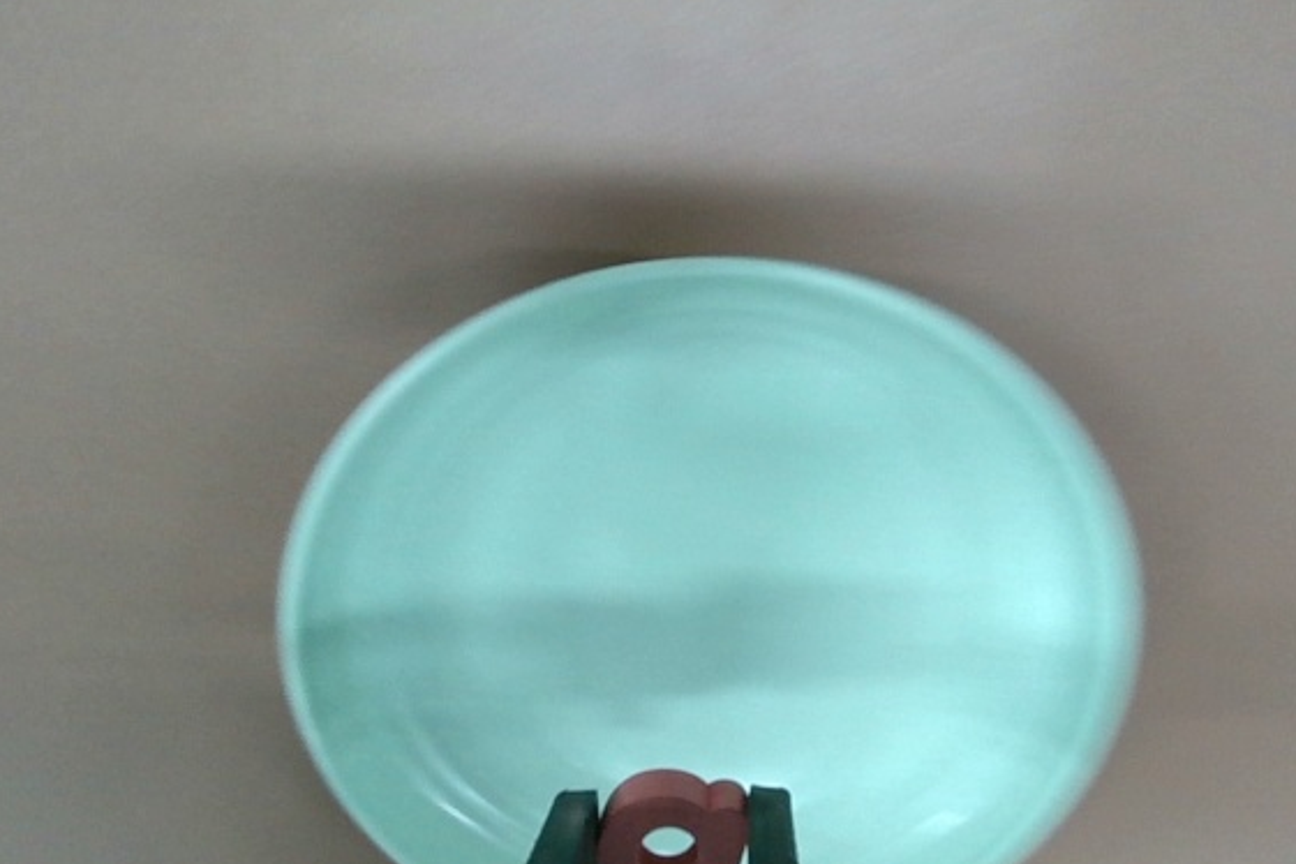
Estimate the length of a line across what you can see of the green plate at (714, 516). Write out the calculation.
Physical size ~ 19.5 cm
Edge pixels: (288, 551), (1140, 618)
Size in pixels = sqrt((1140 - 288)**2 + (618 - 551)**2) = 855 px
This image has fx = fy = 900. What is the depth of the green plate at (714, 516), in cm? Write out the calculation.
Distance = focal length * physical size / size in pixels = 900 * 19.5 / 855 = 20.5 cm
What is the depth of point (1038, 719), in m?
0.234
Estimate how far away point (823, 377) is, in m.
0.205
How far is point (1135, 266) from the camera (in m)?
0.203
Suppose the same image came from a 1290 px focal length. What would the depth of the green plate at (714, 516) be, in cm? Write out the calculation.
Distance = focal length * physical size / size in pixels = 1290 * 19.5 / 855 = 29.4 cm
